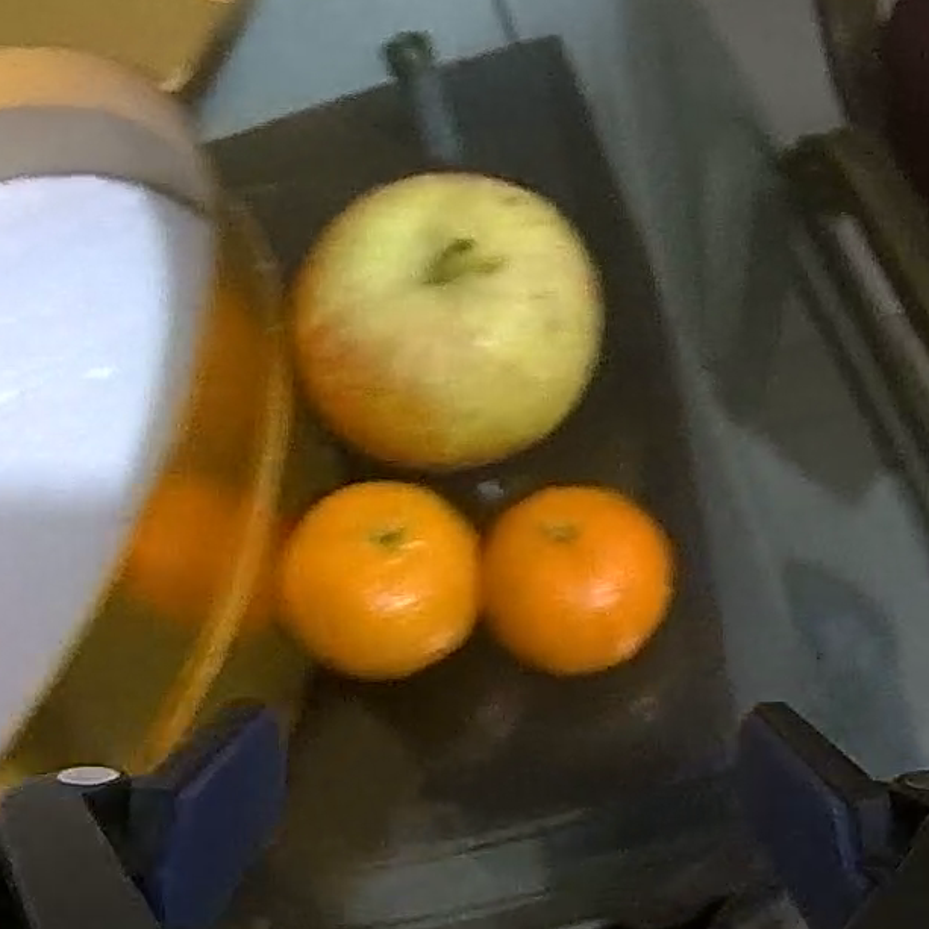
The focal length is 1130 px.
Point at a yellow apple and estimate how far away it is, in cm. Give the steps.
Pixel: (446, 309)
Edges: (292, 340), (600, 301)
Size in pixels = sqrt((600 - 292)^2 + (340 - 301)^2) = 310 px
True size: about 7.7 cm
Distance from the camera = focal length * true size / size in pixels = 1130 * 7.7 / 310 = 28.1 cm
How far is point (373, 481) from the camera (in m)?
0.272
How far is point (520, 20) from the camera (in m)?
0.500
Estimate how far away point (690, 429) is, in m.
0.346
